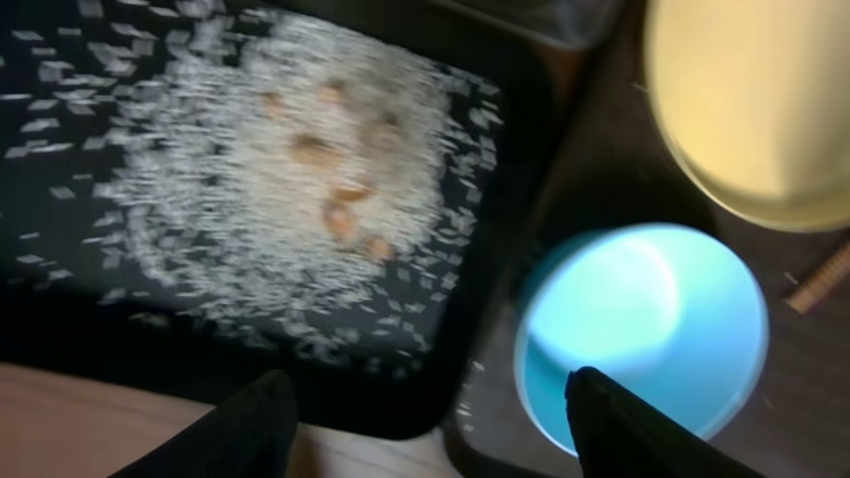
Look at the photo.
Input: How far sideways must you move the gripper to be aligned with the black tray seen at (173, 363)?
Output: Roughly 12.4 cm to the left for the black tray seen at (173, 363).
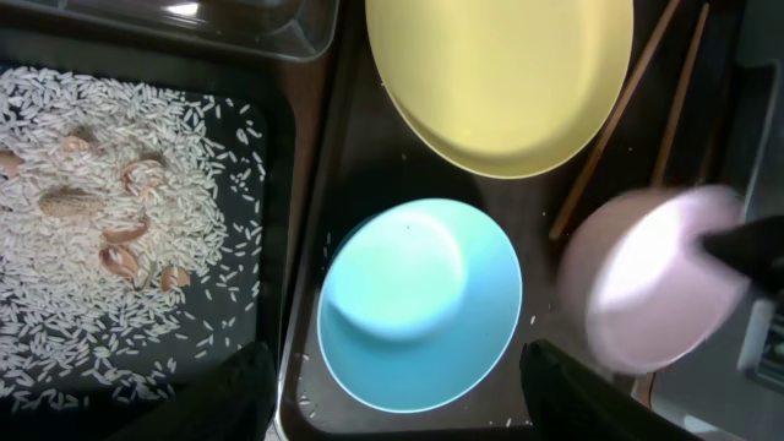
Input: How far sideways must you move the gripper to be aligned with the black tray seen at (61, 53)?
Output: Roughly 14.7 cm to the left for the black tray seen at (61, 53).
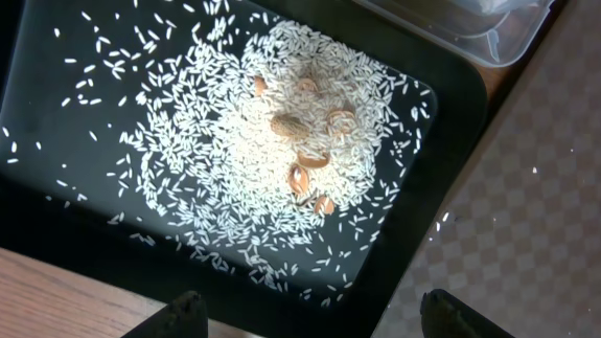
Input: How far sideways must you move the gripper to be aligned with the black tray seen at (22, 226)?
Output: Roughly 17.0 cm to the left for the black tray seen at (22, 226).
